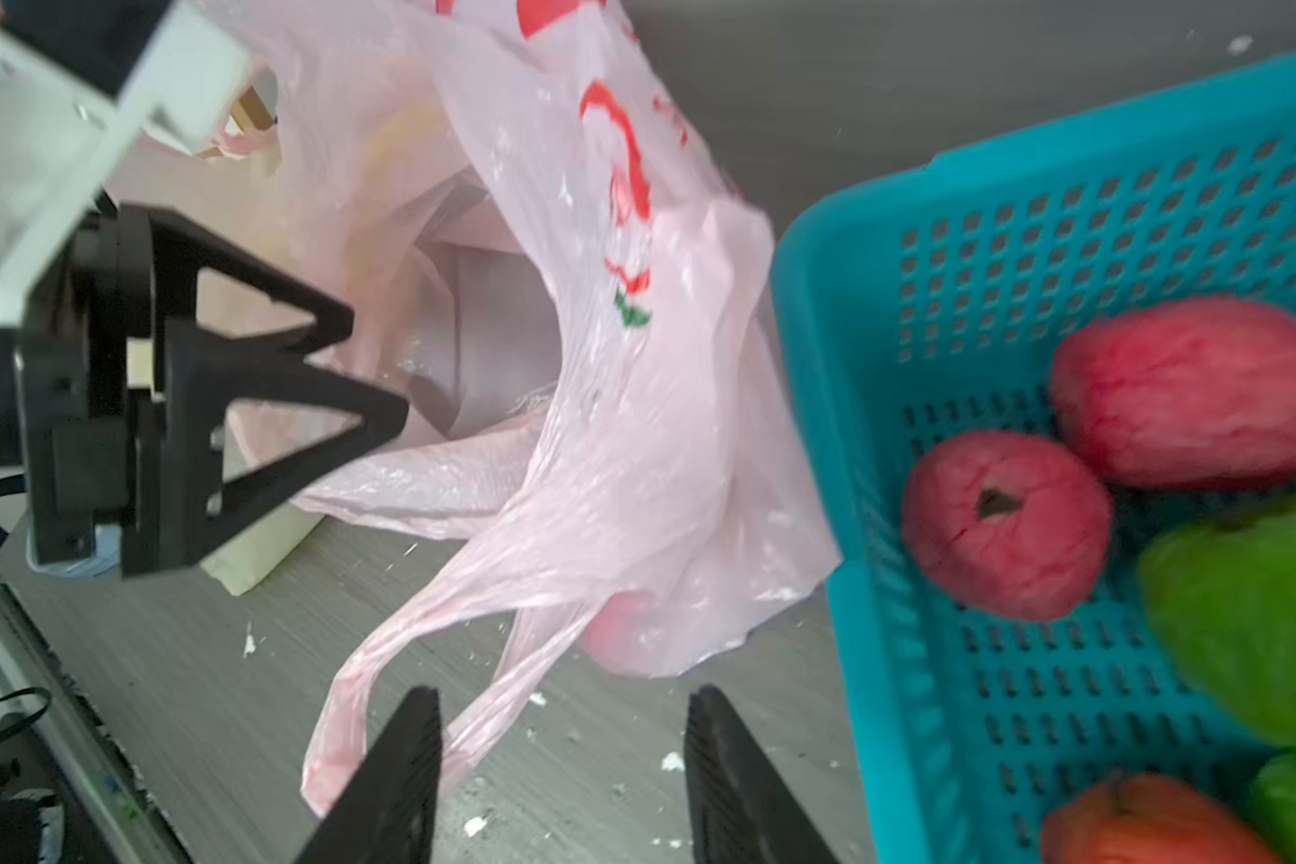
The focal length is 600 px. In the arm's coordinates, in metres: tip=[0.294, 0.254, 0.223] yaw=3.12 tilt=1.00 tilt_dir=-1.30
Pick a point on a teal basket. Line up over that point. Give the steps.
Teal basket: pixel (1271, 182)
Spot straight below the gripper: (781, 707)
Gap right in the image ≈ 0.188 m
Gap up in the image ≈ 0.146 m
Image right, in the arm's axes = (cos(yaw), sin(yaw)) = (cos(3.12), sin(3.12)) = (-1.000, 0.022)
Image up, in the arm's axes = (-sin(yaw), cos(yaw)) = (-0.022, -1.000)
Move = gap right * image right + gap up * image up = 0.188 * (-1.000, 0.022) + 0.146 * (-0.022, -1.000) = (-0.191, -0.142) m
Goal = tip + move = (0.294, 0.254) + (-0.191, -0.142) = (0.103, 0.112) m
Length of the move = sqrt((-0.191)^2 + (-0.142)^2) = 0.238 m
Lined up already (within 0.02 m)? 0.238 >= 0.02, so no
